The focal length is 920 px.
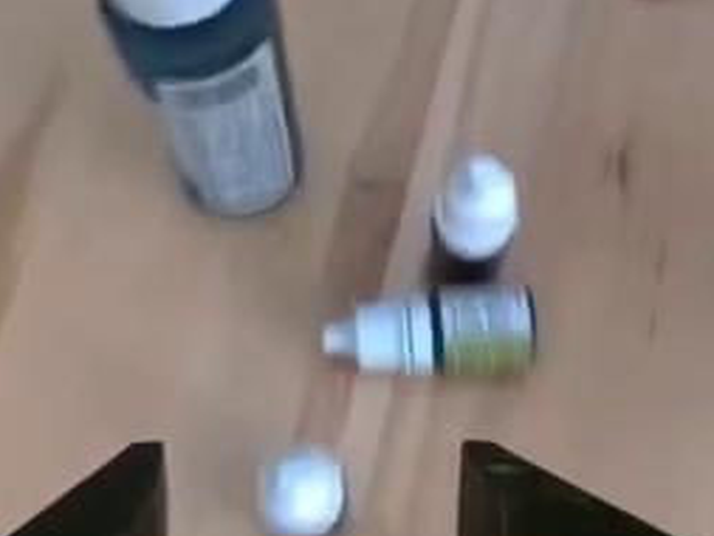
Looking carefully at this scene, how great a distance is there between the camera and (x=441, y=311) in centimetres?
21.8

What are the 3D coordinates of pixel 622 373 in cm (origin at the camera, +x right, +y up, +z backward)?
(6.3, -2.6, -23.1)

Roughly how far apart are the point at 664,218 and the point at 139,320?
138mm

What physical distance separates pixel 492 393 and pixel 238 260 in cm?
7.4

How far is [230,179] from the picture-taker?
22.5cm

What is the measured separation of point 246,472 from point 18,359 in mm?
70

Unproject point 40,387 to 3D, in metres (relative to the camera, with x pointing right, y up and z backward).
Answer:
(-0.084, -0.032, -0.233)

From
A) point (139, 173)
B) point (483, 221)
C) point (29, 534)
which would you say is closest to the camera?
point (29, 534)

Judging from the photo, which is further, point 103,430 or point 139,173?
point 139,173

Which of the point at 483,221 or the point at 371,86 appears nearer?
the point at 483,221

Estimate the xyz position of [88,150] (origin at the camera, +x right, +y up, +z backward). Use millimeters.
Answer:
(-78, 34, -259)

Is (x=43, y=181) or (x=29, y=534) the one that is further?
(x=43, y=181)

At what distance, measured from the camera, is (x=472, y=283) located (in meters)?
0.234

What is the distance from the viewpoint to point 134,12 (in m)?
0.171

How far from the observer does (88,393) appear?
0.761ft

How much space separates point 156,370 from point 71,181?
64mm

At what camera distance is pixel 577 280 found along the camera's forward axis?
240 mm

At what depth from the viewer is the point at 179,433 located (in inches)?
8.95

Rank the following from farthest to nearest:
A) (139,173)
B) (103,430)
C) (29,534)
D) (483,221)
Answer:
(139,173)
(103,430)
(483,221)
(29,534)

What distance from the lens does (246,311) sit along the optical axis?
0.239 metres

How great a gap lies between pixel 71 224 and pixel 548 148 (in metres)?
0.132

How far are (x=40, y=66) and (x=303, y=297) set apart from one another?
11.2cm

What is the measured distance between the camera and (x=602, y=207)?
247 mm
